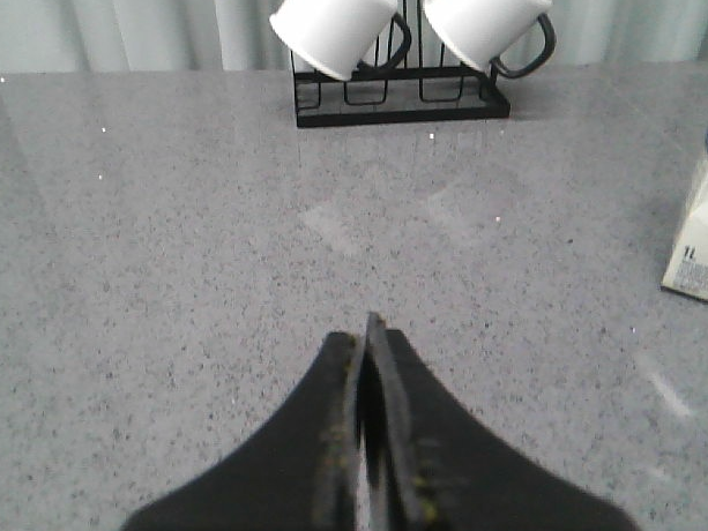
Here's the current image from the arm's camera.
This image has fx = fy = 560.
Q: Is the surface at (x=258, y=365) further away from the camera than the surface at (x=139, y=36)? Answer yes or no.
A: no
Q: Looking at this photo, what's the depth of the surface at (x=389, y=296)?
A: Its depth is about 37.0 cm.
Q: Say whether the surface at (x=692, y=99) sits closer to the lens than the surface at (x=230, y=251) does. Answer yes or no.
A: no
Q: Which is closer to the camera if you compare the surface at (x=549, y=31) and the surface at (x=164, y=313)?
A: Closer: the surface at (x=164, y=313)
Q: Taking depth into account, what's the distance between the surface at (x=692, y=99) and the surface at (x=164, y=313)?
A: approx 59.9 cm
